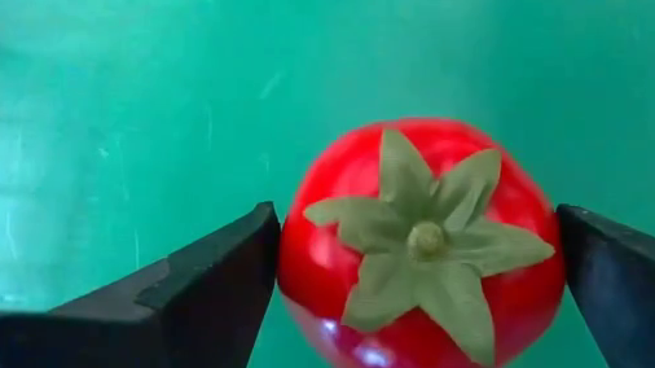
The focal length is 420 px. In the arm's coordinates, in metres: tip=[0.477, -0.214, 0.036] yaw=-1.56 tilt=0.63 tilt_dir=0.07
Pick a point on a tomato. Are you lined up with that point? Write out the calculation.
Tomato: pixel (396, 325)
Spot straight below the gripper: (420, 222)
Error right in the image: about -0.006 m
Error up in the image: about -0.022 m
Image right, in the arm's axes = (cos(yaw), sin(yaw)) = (cos(-1.56), sin(-1.56)) = (0.011, -1.000)
Image up, in the arm's axes = (-sin(yaw), cos(yaw)) = (1.000, 0.011)
Move = error right * image right + error up * image up = -0.006 * (0.011, -1.000) + (-0.022) * (1.000, 0.011) = (-0.022, 0.006) m
Target = tip + move = (0.477, -0.214) + (-0.022, 0.006) = (0.455, -0.208) m
Length of the move = sqrt((-0.022)^2 + 0.006^2) = 0.023 m
Lined up (within 0.02 m)? 0.023 >= 0.02, so no
